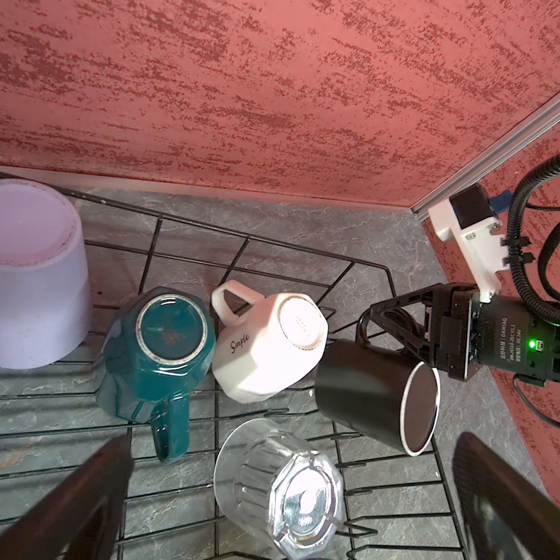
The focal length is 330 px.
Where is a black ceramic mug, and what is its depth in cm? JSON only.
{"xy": [368, 390], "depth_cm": 29.0}
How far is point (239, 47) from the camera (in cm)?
32.2
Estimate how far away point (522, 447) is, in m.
0.61
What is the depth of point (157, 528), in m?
0.28
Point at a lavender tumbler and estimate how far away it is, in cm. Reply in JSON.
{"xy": [21, 289], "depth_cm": 18.7}
